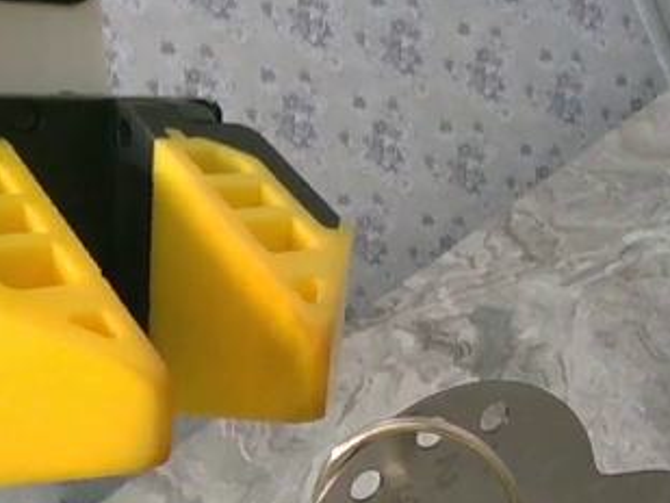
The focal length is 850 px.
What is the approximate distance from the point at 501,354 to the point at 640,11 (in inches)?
16.72

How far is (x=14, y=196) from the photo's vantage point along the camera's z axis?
13.1cm

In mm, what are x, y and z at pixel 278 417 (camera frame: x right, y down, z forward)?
(-9, 27, 136)

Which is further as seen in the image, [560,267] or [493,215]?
[493,215]

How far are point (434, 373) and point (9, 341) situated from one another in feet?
1.694

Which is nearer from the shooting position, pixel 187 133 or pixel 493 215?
pixel 187 133

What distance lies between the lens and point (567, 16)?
81.2cm

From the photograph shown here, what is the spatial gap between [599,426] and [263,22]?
43.5cm

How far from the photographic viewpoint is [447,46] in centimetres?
78.1

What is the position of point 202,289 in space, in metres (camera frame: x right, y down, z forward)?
(-0.024, 0.007, 0.150)

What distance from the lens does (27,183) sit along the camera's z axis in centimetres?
13.5

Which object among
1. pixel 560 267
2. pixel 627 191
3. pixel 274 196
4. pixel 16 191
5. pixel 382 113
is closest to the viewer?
pixel 16 191

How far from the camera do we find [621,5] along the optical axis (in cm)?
82.7

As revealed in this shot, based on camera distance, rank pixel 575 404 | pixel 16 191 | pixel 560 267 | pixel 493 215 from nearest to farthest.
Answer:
1. pixel 16 191
2. pixel 575 404
3. pixel 560 267
4. pixel 493 215

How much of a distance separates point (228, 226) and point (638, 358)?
0.417m

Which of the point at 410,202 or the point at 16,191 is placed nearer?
the point at 16,191

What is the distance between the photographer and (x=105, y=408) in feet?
0.353

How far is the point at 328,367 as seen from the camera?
0.129 m

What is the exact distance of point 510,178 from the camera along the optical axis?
0.829 meters

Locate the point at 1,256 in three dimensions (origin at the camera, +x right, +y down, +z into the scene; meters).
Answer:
(-0.047, 0.001, 0.117)

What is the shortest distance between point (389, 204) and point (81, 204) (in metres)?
0.629

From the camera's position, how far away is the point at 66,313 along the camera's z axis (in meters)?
0.110

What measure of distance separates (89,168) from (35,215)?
0.155 ft
